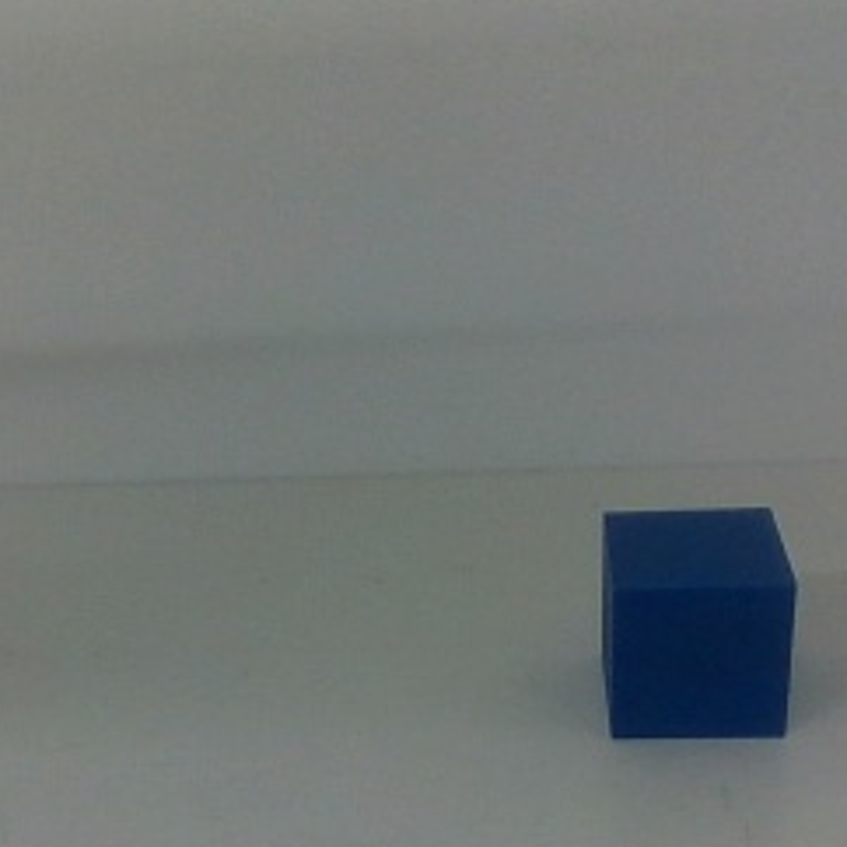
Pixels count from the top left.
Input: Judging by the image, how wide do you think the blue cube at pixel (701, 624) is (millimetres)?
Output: Maybe 51 millimetres.
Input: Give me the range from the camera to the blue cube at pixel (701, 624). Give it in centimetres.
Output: About 43.4 centimetres from the camera.
